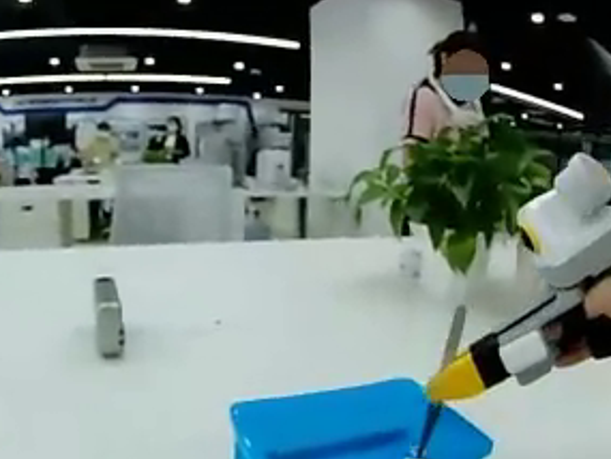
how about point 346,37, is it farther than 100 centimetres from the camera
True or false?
true

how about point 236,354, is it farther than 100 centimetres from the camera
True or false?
false

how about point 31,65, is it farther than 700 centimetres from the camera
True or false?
false

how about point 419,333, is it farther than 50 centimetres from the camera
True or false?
true

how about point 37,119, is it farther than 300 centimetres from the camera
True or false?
true

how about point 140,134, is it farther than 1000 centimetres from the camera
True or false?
false

